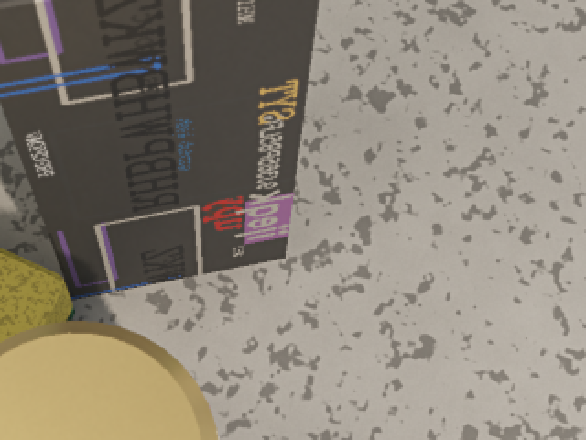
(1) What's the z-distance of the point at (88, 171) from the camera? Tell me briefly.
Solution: About 13.6 inches from the camera.
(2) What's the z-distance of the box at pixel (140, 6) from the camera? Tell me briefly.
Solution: About 10.7 inches from the camera.
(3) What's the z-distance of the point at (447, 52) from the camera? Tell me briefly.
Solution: About 18.8 inches from the camera.
